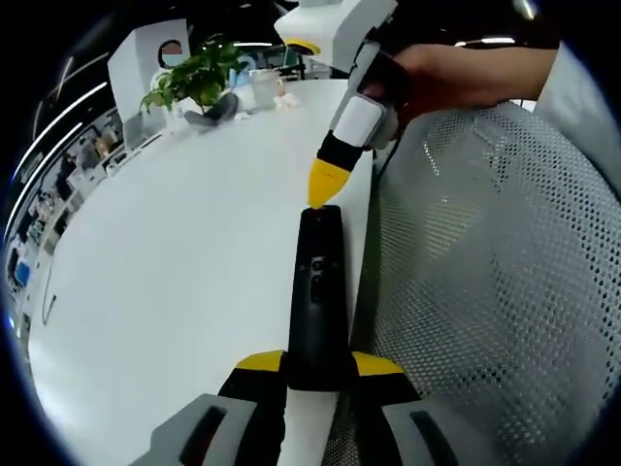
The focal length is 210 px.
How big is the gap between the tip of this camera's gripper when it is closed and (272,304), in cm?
4.0

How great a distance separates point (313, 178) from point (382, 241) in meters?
0.10

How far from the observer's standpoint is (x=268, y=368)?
3.17 inches

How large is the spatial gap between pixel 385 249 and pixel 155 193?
38.0 cm

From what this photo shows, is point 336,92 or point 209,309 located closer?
point 209,309

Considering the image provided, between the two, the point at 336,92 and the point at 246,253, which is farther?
the point at 336,92

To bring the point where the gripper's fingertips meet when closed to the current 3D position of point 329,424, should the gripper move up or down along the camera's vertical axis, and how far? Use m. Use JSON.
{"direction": "down", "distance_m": 0.053}

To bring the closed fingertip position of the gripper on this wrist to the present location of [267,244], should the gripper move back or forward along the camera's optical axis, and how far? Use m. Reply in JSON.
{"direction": "forward", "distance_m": 0.054}

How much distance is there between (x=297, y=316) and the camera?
4.71 inches

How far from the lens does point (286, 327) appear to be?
133 millimetres

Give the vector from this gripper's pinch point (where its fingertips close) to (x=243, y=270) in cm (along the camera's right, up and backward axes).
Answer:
(-6.3, 3.4, -3.9)

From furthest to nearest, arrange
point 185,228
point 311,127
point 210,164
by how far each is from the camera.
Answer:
point 311,127, point 210,164, point 185,228

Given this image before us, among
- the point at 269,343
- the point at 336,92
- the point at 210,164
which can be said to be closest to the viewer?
the point at 269,343

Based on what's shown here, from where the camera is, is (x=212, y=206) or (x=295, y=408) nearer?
(x=295, y=408)

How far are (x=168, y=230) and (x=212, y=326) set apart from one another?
0.15 meters

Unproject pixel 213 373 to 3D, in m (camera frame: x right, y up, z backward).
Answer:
(-0.076, -0.086, -0.111)

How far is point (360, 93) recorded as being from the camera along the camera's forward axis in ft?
0.28

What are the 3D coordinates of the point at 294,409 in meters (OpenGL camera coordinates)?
(-0.017, -0.098, -0.098)

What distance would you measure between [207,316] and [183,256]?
0.257 ft

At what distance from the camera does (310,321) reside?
0.11m

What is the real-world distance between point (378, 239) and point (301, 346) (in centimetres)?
13.4

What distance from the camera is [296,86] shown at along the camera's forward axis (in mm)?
844

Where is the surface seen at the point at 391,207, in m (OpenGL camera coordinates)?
(0.073, 0.045, -0.202)

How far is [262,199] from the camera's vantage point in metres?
0.22

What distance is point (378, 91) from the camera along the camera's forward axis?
8.5 cm

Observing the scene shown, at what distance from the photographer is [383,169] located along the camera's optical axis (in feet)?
0.78

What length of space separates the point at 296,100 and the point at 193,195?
0.46m
